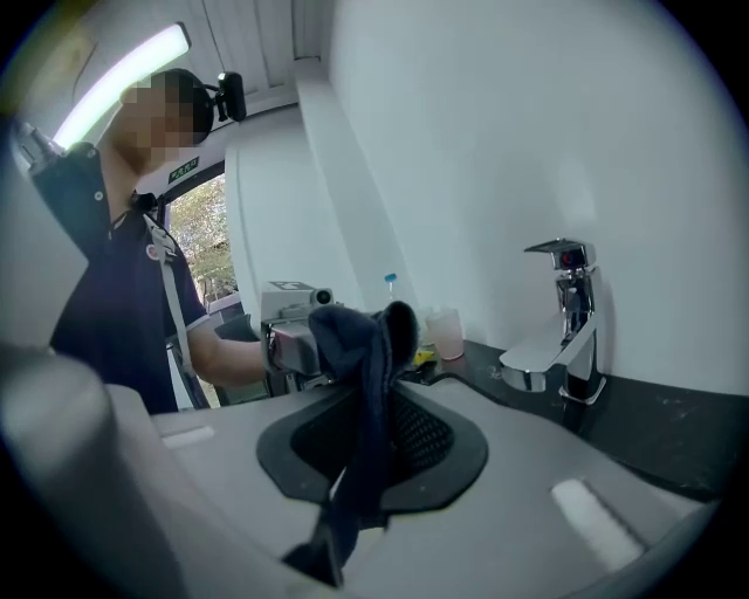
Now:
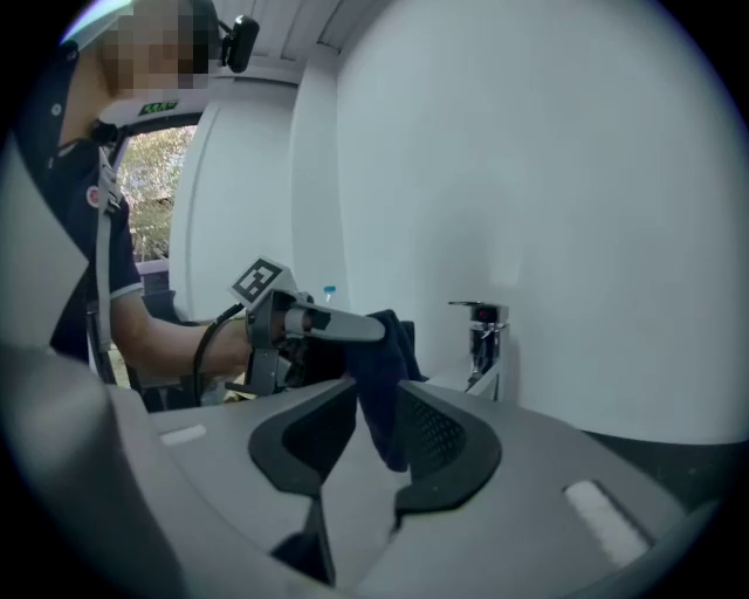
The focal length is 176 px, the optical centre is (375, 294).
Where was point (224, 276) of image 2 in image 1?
hidden
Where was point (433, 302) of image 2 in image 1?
[504, 263]
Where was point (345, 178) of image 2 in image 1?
[375, 166]
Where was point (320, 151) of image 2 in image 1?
[341, 150]
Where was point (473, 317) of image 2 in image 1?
[557, 265]
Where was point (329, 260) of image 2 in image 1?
[383, 250]
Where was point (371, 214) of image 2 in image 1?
[412, 191]
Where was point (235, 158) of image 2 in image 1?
[268, 186]
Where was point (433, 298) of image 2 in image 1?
[503, 259]
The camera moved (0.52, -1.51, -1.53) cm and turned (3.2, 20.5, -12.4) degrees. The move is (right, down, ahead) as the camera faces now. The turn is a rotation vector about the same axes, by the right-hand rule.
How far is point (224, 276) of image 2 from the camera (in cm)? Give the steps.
In image 1: hidden, so can't triangulate
Depth ≈ 68.7 cm
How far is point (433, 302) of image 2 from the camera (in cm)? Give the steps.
In image 1: (504, 263)
Lens distortion: too large to triangulate
Depth ≈ 34.4 cm
